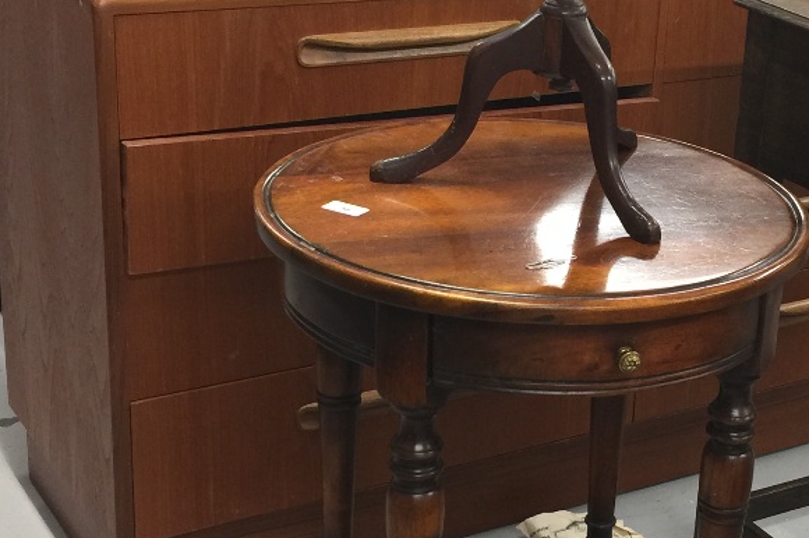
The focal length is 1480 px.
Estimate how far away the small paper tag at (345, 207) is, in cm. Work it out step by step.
Endpoints: (324, 203), (365, 214)
True size ≈ 4.3 cm
Apparent size = √((365 − 324)² + (214 − 203)²) = 42 px
Depth = focal length × true size / apparent size = 1480 × 4.3 / 42 = 151.5 cm
